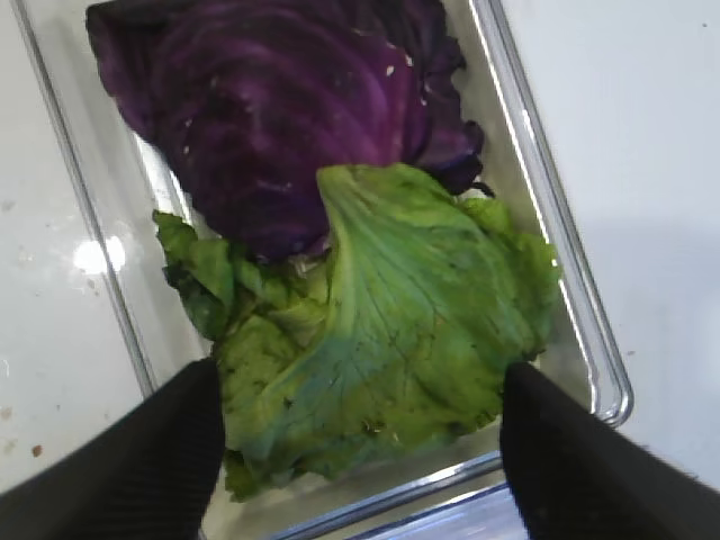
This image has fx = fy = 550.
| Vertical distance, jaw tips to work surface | 3.6 inches |
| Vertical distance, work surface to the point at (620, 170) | 0.0 inches |
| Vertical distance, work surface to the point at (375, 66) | 1.4 inches |
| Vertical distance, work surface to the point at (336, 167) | 1.8 inches |
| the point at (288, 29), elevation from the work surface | 1.5 inches |
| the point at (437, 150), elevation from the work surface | 1.3 inches |
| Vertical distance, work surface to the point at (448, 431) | 1.4 inches |
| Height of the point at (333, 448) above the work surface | 1.4 inches |
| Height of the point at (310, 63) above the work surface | 1.6 inches |
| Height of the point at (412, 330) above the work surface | 1.1 inches |
